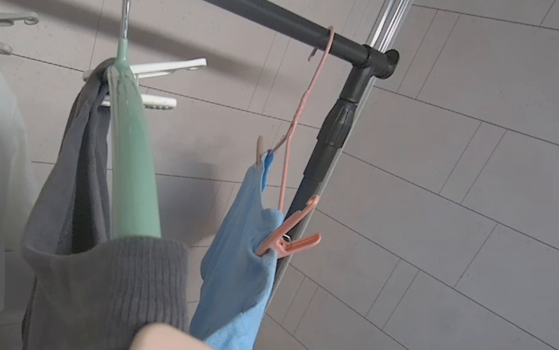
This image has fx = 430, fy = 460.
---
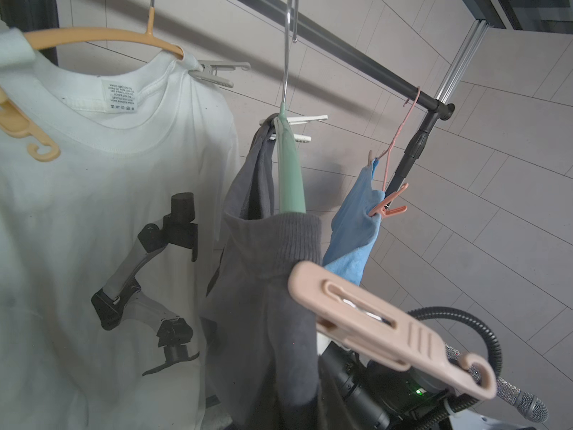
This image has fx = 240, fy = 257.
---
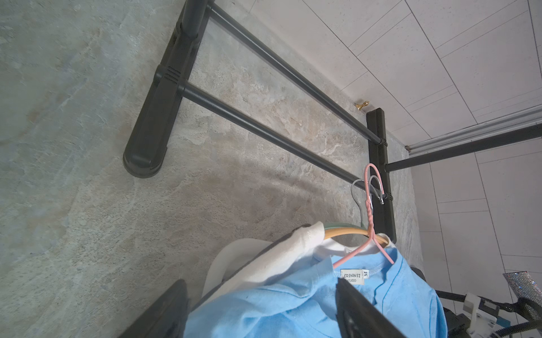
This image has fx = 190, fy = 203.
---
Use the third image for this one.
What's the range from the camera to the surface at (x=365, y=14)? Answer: It's 396mm away.
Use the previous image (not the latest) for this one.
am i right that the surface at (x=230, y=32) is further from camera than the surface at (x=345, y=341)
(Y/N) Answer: Y
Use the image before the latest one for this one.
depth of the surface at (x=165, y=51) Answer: Depth: 276mm.
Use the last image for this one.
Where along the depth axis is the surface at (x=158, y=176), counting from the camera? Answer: That's 233mm.
